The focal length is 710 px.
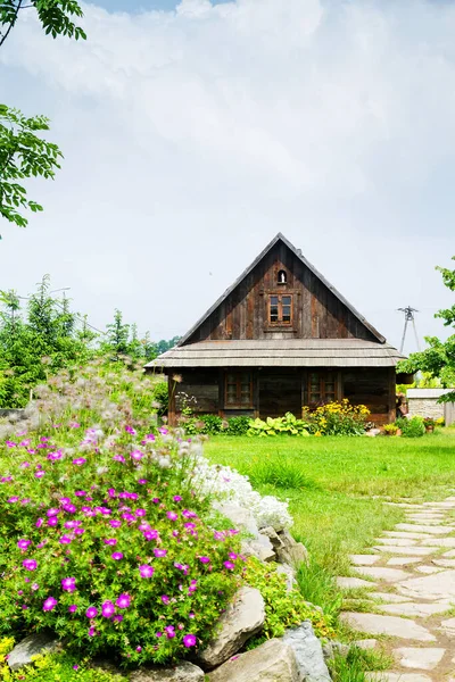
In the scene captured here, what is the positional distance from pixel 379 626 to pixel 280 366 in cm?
1783

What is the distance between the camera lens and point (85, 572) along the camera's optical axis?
3.39 m

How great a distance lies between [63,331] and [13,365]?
9.66ft

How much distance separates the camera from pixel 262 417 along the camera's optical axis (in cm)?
2359

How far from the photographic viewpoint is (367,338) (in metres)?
23.5

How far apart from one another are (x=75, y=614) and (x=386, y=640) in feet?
6.83

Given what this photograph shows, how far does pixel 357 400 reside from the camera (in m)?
23.3

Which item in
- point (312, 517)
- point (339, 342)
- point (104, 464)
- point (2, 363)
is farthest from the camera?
point (339, 342)

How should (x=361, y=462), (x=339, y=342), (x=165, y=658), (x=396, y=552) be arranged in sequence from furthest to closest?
(x=339, y=342)
(x=361, y=462)
(x=396, y=552)
(x=165, y=658)

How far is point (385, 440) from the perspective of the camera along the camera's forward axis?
19766mm

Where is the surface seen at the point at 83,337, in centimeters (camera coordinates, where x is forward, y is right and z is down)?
(2698, -549, -15)

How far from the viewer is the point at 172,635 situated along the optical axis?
326 cm

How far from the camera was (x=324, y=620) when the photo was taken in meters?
4.16

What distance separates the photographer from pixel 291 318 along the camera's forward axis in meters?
24.0

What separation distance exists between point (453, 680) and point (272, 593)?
3.52 feet

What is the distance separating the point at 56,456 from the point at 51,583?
3.24ft

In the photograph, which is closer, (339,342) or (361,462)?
(361,462)

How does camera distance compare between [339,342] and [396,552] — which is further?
[339,342]

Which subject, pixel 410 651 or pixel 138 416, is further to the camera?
pixel 138 416

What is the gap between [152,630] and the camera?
3.26m

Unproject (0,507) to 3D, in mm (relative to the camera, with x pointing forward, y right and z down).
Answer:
(4066, -1306, 959)

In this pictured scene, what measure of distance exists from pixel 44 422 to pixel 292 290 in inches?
756

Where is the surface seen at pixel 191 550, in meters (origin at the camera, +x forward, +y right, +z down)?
(3.54, -0.18, 1.05)
